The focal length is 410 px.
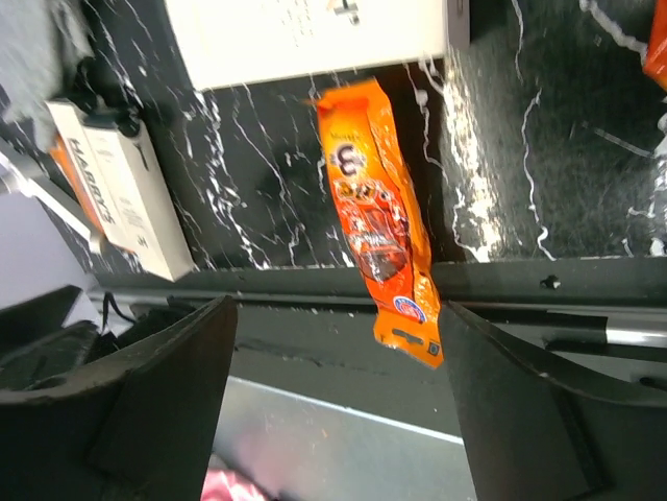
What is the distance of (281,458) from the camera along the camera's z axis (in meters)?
0.605

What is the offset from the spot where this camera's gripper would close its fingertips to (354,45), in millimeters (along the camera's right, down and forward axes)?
(10, -115, 37)

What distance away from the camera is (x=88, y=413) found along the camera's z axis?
0.062 meters

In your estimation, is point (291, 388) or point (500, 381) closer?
point (500, 381)

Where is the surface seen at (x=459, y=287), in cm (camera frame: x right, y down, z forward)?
(8.4, 2.2, 28.2)

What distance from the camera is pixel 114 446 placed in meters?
0.069

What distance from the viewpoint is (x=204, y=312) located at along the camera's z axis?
0.123 metres

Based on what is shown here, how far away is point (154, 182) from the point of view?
0.396 m

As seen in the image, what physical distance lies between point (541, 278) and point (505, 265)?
21 millimetres

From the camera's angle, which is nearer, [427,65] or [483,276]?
[427,65]

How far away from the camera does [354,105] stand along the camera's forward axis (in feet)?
0.693

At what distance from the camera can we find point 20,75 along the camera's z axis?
42.5 centimetres

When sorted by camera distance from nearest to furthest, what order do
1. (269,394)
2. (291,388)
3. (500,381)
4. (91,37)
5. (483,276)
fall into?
1. (500,381)
2. (483,276)
3. (91,37)
4. (291,388)
5. (269,394)

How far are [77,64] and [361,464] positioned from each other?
1.677ft

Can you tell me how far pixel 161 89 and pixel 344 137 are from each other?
0.208 meters

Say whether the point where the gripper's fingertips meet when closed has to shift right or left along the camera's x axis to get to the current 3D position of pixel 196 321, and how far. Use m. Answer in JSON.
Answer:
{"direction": "left", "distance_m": 0.038}

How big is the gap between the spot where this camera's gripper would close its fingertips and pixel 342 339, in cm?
22.4

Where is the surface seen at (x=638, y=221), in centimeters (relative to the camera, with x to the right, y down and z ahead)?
(14.0, -1.5, 18.8)

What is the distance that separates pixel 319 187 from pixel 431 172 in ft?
0.289

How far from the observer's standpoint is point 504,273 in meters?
0.256

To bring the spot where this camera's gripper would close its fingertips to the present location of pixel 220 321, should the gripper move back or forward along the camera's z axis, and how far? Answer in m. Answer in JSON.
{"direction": "back", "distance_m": 0.020}

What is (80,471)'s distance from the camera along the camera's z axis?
6.3 centimetres

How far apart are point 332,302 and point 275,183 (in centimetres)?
11.6

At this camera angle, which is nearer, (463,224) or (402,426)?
(463,224)

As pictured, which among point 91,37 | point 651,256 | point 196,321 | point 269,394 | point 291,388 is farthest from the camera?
point 269,394

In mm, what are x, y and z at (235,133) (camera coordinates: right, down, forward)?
(-80, -94, 316)

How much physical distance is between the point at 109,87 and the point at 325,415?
1.315ft
